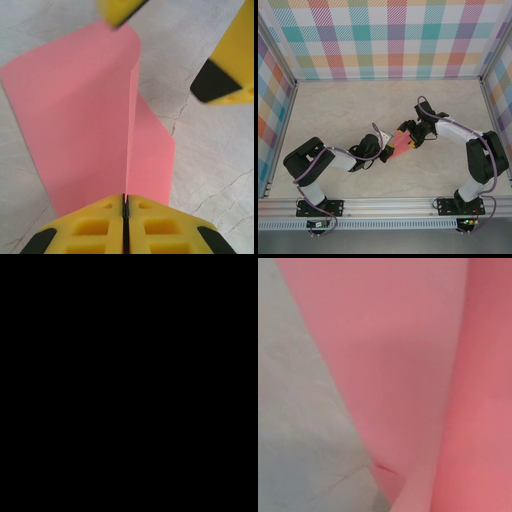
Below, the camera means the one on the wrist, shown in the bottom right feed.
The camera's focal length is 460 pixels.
Taking depth into account, the spot at (x=363, y=491) and the spot at (x=307, y=448) are 3.1 centimetres apart.
Between the spot at (x=439, y=298) and the spot at (x=301, y=385), the distance is 7.3 centimetres.
Ranking the spot at (x=307, y=448) and the spot at (x=379, y=373) by depth, the farther comes out as the spot at (x=307, y=448).
The distance separating the spot at (x=379, y=373) and the spot at (x=393, y=313) is roughly 2.4 centimetres.
Along the camera's viewing axis, the spot at (x=363, y=491) is 19.4 centimetres out.
